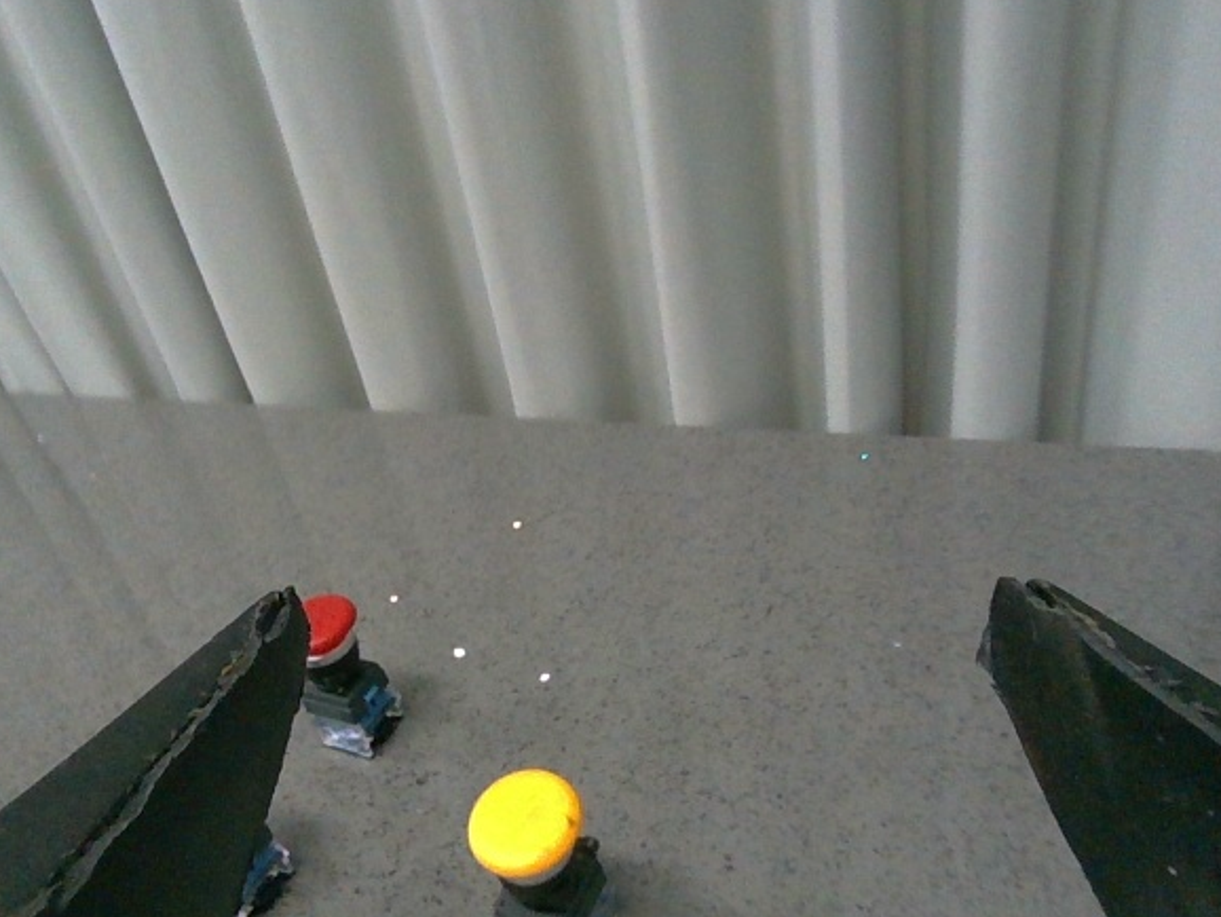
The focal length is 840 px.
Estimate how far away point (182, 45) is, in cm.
65.9
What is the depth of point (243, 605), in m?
0.555
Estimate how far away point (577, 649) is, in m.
0.457
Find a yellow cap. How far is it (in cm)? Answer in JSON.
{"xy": [524, 818], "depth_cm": 28.1}
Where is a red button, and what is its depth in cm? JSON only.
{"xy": [332, 613], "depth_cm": 39.9}
